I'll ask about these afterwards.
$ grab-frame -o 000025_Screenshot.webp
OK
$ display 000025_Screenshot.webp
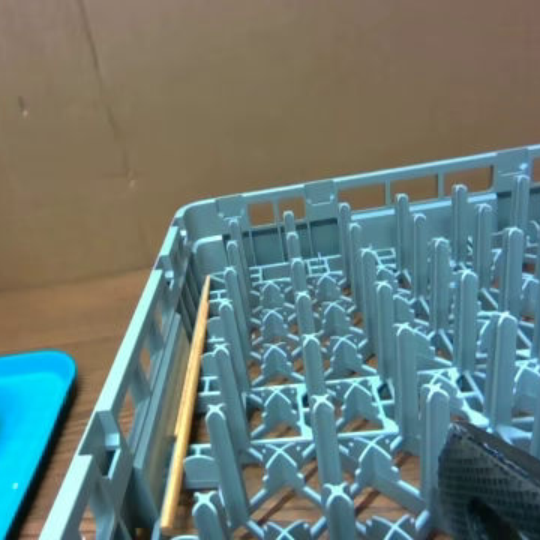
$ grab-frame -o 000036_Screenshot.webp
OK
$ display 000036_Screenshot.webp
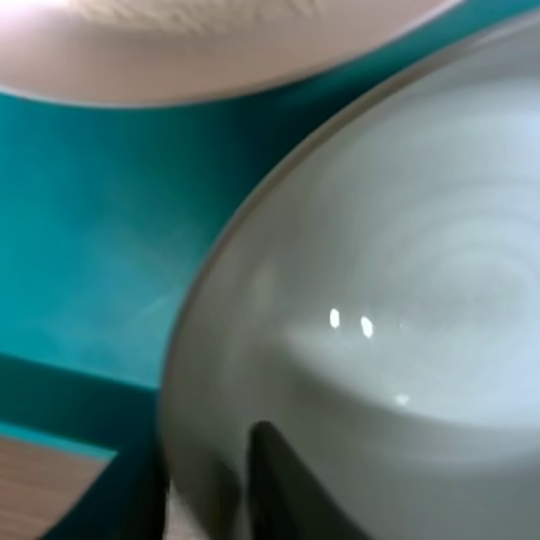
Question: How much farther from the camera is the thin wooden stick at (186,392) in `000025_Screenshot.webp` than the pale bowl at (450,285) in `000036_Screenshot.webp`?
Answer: 25.4cm.

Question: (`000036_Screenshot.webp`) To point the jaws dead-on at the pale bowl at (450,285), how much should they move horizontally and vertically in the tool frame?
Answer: Right 5.3cm, then up 2.4cm.

